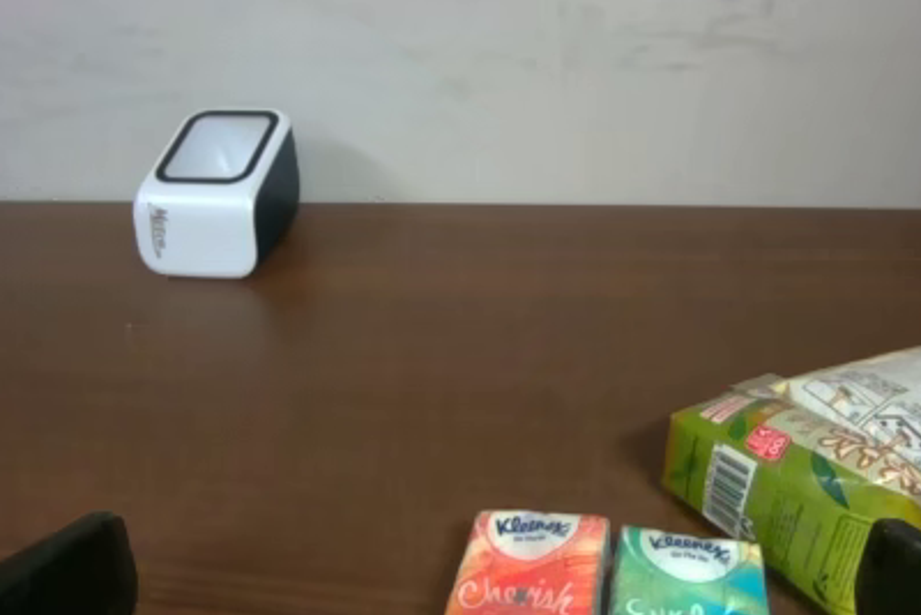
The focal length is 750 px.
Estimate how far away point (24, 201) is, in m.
0.671
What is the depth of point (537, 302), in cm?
48.9
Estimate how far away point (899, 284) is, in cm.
49.8
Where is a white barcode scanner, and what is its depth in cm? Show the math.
Pixel: (215, 203)
Opposite edges: (136, 194), (298, 194)
Span in the image = 298 - 136 = 162 px
True span ~ 11.8 cm
Distance = focal length * true span / span in the image = 750 * 11.8 / 162 = 54.6 cm
